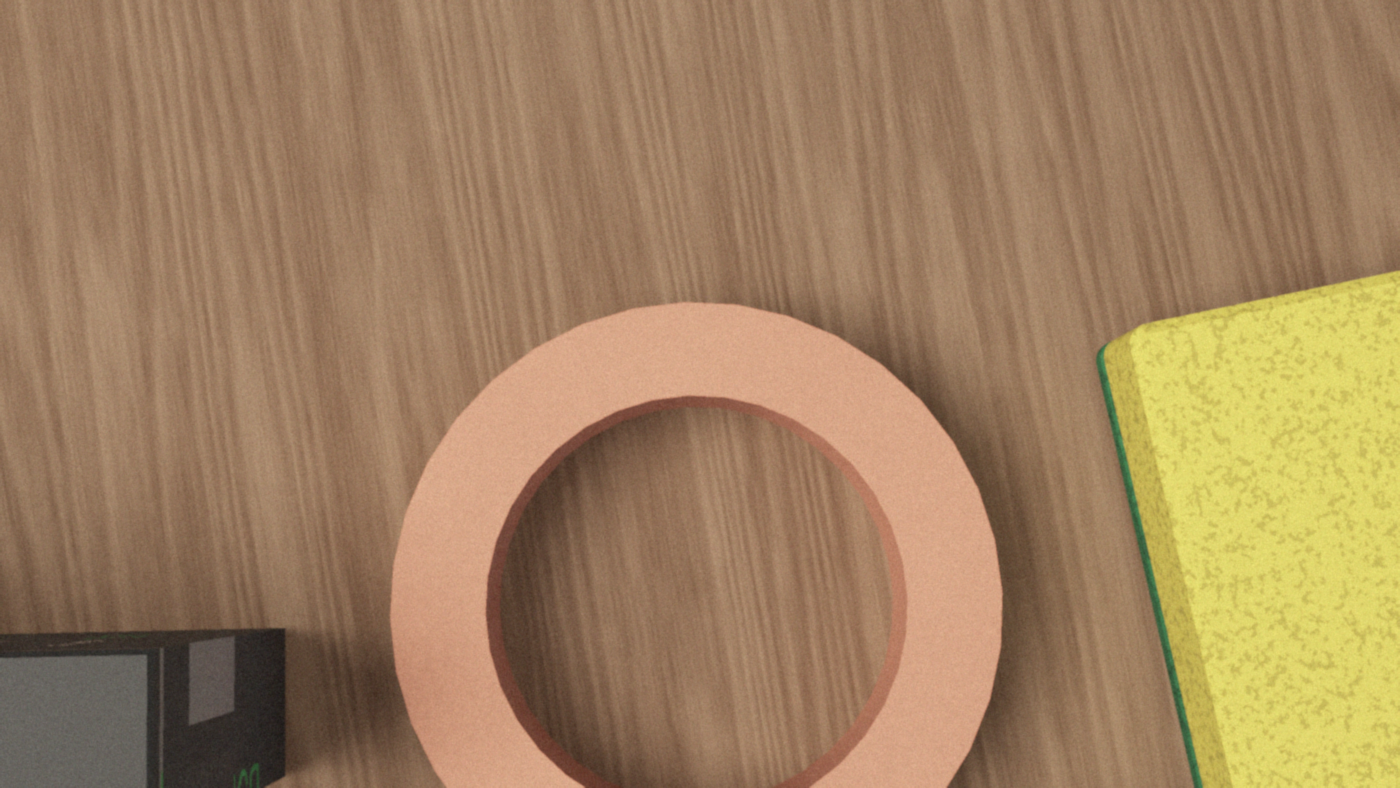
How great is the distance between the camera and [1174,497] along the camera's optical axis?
32.1 cm

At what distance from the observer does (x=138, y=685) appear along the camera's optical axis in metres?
0.261

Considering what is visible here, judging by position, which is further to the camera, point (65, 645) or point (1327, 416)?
point (1327, 416)

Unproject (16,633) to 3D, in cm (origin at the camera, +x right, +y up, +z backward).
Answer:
(-13.2, -4.6, -34.7)

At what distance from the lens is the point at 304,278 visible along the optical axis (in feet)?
1.161

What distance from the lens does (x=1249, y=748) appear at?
0.316 meters

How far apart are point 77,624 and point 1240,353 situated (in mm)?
224

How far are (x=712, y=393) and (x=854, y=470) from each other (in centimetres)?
3.0

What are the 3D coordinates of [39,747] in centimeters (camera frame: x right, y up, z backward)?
(-9.5, -5.1, -26.0)

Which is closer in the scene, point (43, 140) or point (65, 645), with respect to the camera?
point (65, 645)

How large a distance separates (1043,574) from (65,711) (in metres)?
0.182

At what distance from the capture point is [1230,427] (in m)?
0.321

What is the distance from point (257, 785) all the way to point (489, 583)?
5.4cm

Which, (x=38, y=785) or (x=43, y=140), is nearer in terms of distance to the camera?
(x=38, y=785)

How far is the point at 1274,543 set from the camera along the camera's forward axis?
31.9 centimetres

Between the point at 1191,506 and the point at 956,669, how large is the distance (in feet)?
0.166

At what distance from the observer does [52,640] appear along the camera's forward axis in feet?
1.004

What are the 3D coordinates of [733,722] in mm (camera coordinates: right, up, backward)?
(6, -63, -346)

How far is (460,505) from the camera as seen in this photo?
32.6cm

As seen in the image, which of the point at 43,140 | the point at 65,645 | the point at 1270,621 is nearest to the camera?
the point at 65,645

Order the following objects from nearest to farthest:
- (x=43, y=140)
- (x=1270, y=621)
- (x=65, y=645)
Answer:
1. (x=65, y=645)
2. (x=1270, y=621)
3. (x=43, y=140)

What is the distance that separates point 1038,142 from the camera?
1.171 ft

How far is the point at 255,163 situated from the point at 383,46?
0.034m
